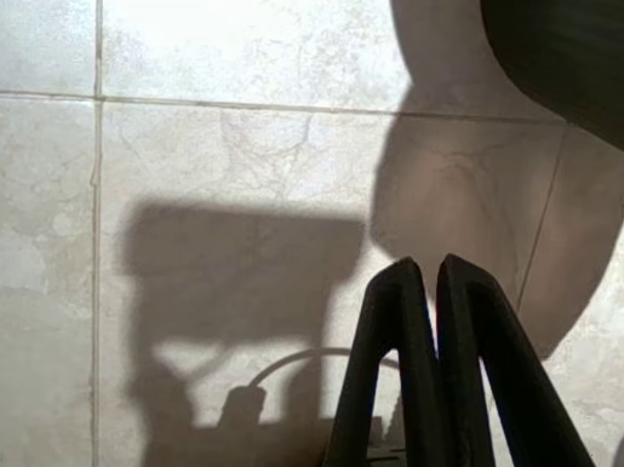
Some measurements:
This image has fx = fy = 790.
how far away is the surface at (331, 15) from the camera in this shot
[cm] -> 42.7
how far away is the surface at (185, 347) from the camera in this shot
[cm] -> 47.7
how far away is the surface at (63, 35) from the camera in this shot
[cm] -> 38.7
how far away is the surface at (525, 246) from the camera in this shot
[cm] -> 54.0
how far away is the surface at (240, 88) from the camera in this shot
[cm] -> 42.6
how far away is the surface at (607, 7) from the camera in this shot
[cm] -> 36.0
